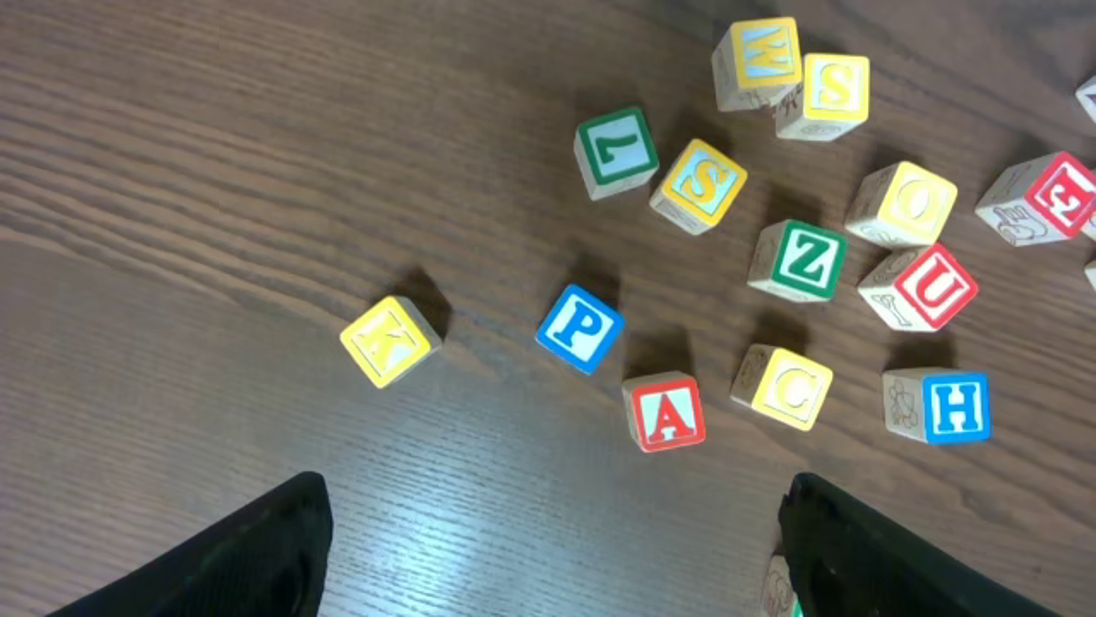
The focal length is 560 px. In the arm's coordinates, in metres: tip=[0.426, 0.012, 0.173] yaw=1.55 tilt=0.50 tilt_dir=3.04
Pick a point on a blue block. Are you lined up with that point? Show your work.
Blue block: at (956, 391)
Where the gripper would land: (534, 392)
Error right in the image ≈ 0.191 m
Error up in the image ≈ 0.004 m
Image right, in the arm's axes = (cos(yaw), sin(yaw)) = (cos(1.55), sin(1.55)) = (0.021, 1.000)
Image up, in the arm's axes = (-sin(yaw), cos(yaw)) = (-1.000, 0.021)
Move = error right * image right + error up * image up = 0.191 * (0.021, 1.000) + 0.004 * (-1.000, 0.021) = (0.000, 0.191) m
Goal = tip + move = (0.426, 0.012) + (0.000, 0.191) = (0.426, 0.203) m
Distance to move = sqrt(0.000^2 + 0.191^2) = 0.191 m
Lined up (within 0.02 m)? 0.191 >= 0.02, so no
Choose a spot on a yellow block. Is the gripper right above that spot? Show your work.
Yellow block: at (793, 386)
Where the gripper would land: (534, 392)
Error right in the image ≈ 0.115 m
Error up in the image ≈ 0.006 m
Image right, in the arm's axes = (cos(yaw), sin(yaw)) = (cos(1.55), sin(1.55)) = (0.021, 1.000)
Image up, in the arm's axes = (-sin(yaw), cos(yaw)) = (-1.000, 0.021)
Move = error right * image right + error up * image up = 0.115 * (0.021, 1.000) + 0.006 * (-1.000, 0.021) = (-0.004, 0.115) m
Goal = tip + move = (0.426, 0.012) + (-0.004, 0.115) = (0.422, 0.127) m
Distance to move = sqrt((-0.004)^2 + 0.115^2) = 0.115 m
Lined up (within 0.02 m)? 0.115 >= 0.02, so no
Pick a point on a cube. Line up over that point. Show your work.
Cube: at (697, 189)
Where the gripper would land: (534, 392)
Error right in the image ≈ 0.072 m
Error up in the image ≈ 0.095 m
Image right, in the arm's axes = (cos(yaw), sin(yaw)) = (cos(1.55), sin(1.55)) = (0.021, 1.000)
Image up, in the arm's axes = (-sin(yaw), cos(yaw)) = (-1.000, 0.021)
Move = error right * image right + error up * image up = 0.072 * (0.021, 1.000) + 0.095 * (-1.000, 0.021) = (-0.093, 0.074) m
Goal = tip + move = (0.426, 0.012) + (-0.093, 0.074) = (0.333, 0.086) m
Distance to move = sqrt((-0.093)^2 + 0.074^2) = 0.119 m
Lined up before moving (within 0.02 m)? 0.119 >= 0.02, so no
